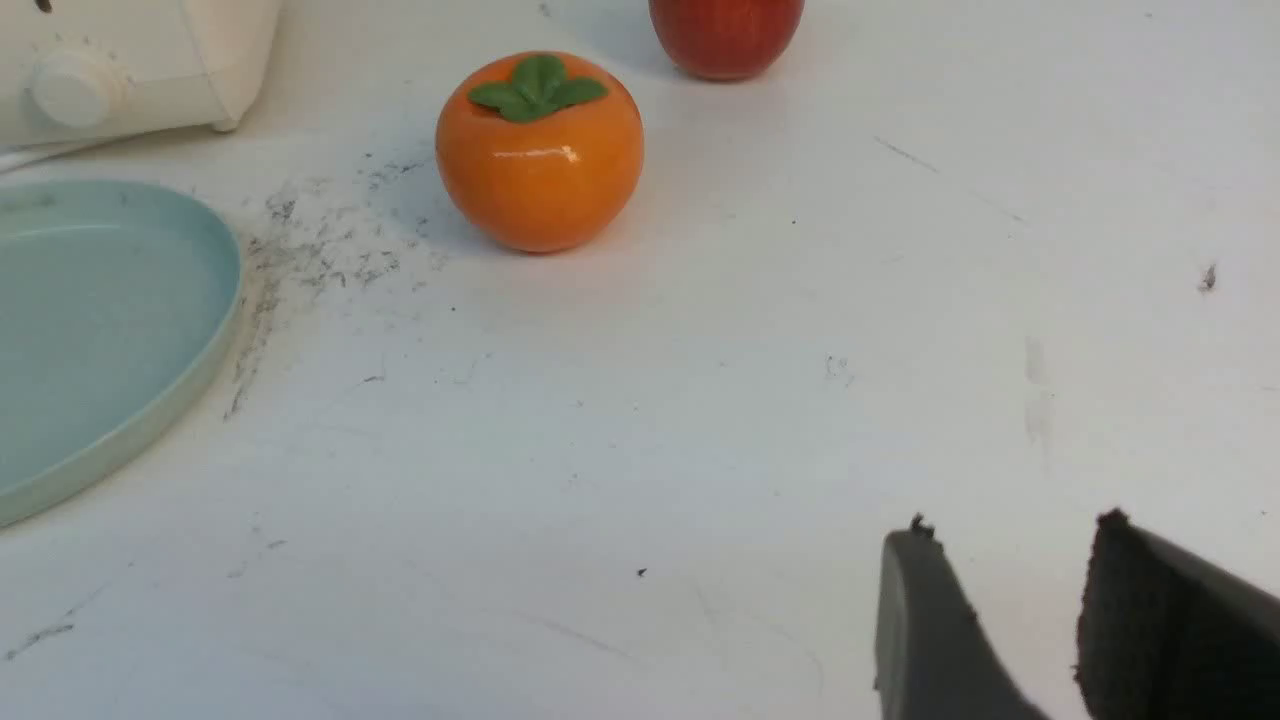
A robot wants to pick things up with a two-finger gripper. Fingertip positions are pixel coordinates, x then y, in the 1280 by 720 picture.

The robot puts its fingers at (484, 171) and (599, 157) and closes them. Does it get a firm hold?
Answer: No

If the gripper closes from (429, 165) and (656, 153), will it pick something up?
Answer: Yes

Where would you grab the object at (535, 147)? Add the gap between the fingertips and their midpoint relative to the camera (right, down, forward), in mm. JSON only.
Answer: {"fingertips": [[427, 176], [654, 151]], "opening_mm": 90, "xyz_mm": [-46, -84, 360]}

